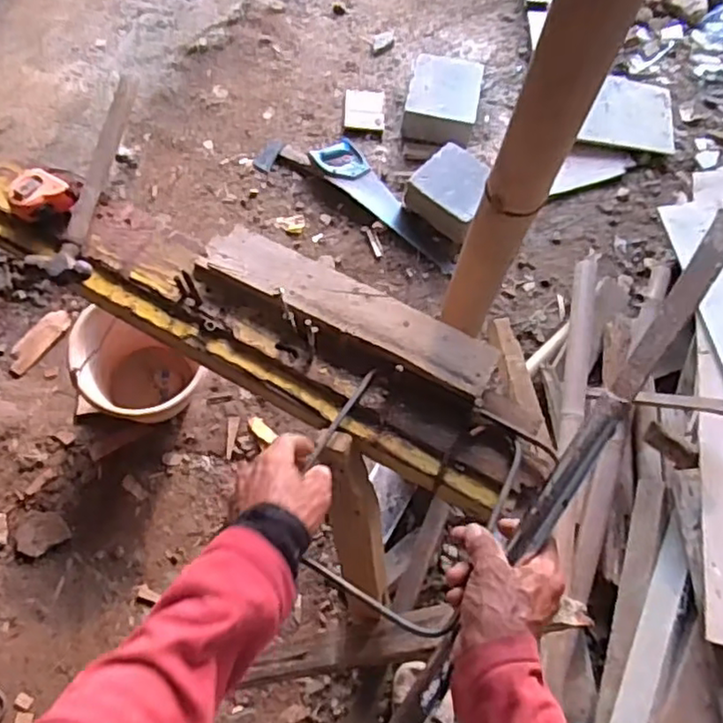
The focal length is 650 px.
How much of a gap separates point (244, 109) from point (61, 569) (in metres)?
1.431

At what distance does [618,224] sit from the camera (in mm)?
1883

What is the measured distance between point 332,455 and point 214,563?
239 millimetres

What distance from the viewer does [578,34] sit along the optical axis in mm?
483

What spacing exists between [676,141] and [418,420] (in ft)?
6.262

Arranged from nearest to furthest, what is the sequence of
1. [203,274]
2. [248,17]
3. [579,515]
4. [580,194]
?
[203,274] → [579,515] → [580,194] → [248,17]

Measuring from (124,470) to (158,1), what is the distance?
165.8 cm

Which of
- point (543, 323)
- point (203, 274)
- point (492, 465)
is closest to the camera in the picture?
point (492, 465)

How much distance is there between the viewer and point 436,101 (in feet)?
6.418

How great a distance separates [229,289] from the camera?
69.7cm

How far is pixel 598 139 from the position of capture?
1966 millimetres

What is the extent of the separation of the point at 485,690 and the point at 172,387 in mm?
1218

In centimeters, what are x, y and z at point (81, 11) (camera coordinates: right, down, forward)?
(-96.5, -120.9, 219.0)

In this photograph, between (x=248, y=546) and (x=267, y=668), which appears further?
(x=267, y=668)

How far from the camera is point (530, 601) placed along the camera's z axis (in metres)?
0.494

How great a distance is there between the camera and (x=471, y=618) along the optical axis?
1.610ft

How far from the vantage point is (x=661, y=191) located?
6.528ft

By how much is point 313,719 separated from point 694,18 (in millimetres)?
2613

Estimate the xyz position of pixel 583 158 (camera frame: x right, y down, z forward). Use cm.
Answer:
(67.1, -61.5, 197.1)

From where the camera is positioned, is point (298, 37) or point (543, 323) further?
point (298, 37)

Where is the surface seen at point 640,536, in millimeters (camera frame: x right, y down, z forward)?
(574, 360, 1352)

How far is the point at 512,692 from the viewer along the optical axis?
0.442 metres

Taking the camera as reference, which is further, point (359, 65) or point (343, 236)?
point (359, 65)
